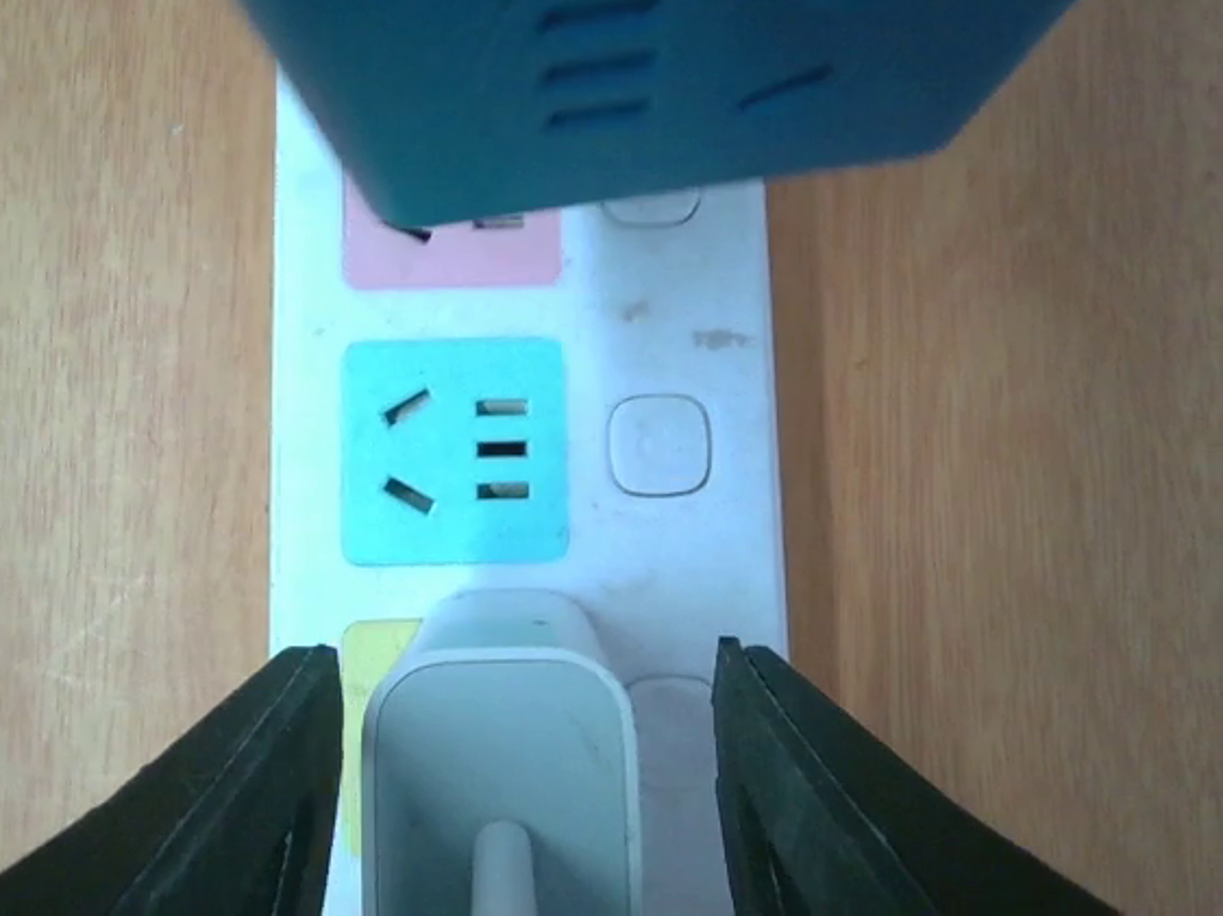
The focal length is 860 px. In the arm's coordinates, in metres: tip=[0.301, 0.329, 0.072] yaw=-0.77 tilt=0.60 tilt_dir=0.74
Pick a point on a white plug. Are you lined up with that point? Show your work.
White plug: pixel (495, 764)
Going straight down, the gripper lands at: (526, 691)
Offset right in the picture: about -0.004 m
Offset up in the picture: about -0.005 m
Picture right, in the arm's axes = (cos(yaw), sin(yaw)) = (cos(-0.77), sin(-0.77)) = (0.718, -0.696)
Picture up, in the arm's axes = (-sin(yaw), cos(yaw)) = (0.696, 0.718)
Move = offset right * picture right + offset up * picture up = -0.004 * (0.718, -0.696) + (-0.005) * (0.696, 0.718) = (-0.006, -0.001) m
New position = tip + move = (0.301, 0.329) + (-0.006, -0.001) = (0.295, 0.328) m
Length of the move = sqrt((-0.006)^2 + (-0.001)^2) = 0.006 m
Lined up (within 0.02 m)? 0.006 < 0.02, so yes
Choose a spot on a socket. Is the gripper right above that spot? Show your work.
Socket: pixel (688, 525)
Going straight down, the gripper lands at: (526, 691)
Offset right in the picture: about 0.025 m
Offset up in the picture: about 0.017 m
Picture right, in the arm's axes = (cos(yaw), sin(yaw)) = (cos(-0.77), sin(-0.77)) = (0.718, -0.696)
Picture up, in the arm's axes = (-sin(yaw), cos(yaw)) = (0.696, 0.718)
Move = offset right * picture right + offset up * picture up = 0.025 * (0.718, -0.696) + 0.017 * (0.696, 0.718) = (0.030, -0.005) m
New position = tip + move = (0.301, 0.329) + (0.030, -0.005) = (0.331, 0.324) m
Length of the move = sqrt(0.030^2 + (-0.005)^2) = 0.030 m
Lined up (within 0.02 m)? 0.030 >= 0.02, so no
